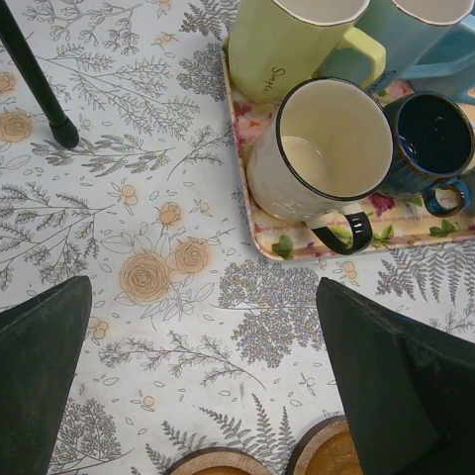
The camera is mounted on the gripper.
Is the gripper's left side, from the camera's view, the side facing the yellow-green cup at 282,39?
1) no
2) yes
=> 1
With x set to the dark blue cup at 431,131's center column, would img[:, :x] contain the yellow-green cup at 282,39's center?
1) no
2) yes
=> 2
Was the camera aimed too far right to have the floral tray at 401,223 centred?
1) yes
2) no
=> 2
